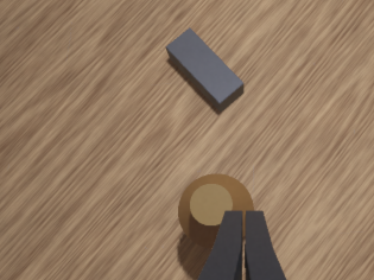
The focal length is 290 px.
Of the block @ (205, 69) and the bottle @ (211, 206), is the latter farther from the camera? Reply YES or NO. NO
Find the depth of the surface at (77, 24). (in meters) 0.453 m, roughly.
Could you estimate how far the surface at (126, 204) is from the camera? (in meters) It's about 0.360 m away.
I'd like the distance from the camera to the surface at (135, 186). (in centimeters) That's 36.5 cm.
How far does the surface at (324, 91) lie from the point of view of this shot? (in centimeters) It's about 36.4 cm away.
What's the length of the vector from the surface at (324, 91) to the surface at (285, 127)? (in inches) My estimate is 2.7 in.
